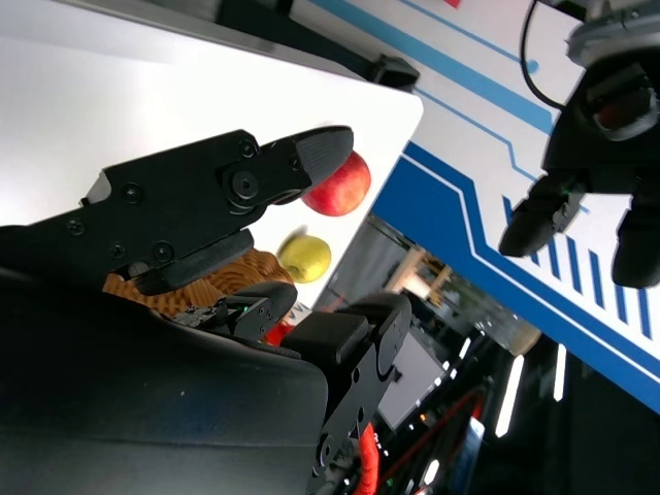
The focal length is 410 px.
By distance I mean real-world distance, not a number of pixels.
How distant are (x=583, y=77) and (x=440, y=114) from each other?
0.82m

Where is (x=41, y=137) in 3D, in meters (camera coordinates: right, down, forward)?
(-0.137, -0.053, 0.190)

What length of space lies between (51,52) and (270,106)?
0.18 meters

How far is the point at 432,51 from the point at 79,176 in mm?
1023

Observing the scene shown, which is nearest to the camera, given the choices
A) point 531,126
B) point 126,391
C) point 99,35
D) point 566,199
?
point 126,391

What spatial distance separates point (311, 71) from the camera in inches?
13.58

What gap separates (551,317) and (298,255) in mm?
721

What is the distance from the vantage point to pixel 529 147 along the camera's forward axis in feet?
3.06

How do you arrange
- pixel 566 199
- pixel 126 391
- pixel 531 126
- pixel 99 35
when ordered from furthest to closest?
pixel 531 126
pixel 566 199
pixel 99 35
pixel 126 391

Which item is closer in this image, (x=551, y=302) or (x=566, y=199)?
(x=566, y=199)

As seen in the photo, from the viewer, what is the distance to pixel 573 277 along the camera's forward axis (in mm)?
912

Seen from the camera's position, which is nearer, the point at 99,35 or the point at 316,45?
the point at 99,35

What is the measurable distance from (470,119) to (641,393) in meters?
0.72

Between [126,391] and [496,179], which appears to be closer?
[126,391]

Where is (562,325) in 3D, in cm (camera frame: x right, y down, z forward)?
(53.3, 17.4, 93.6)

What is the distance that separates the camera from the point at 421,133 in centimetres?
109.9

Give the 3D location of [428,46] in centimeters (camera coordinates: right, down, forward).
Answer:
(24.7, -52.5, 104.2)

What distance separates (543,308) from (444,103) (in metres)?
0.57

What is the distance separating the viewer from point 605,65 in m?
0.26

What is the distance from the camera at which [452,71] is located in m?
1.02

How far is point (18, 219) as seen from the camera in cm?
20.6

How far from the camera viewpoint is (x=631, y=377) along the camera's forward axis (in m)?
0.86

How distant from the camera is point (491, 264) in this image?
40.30 inches
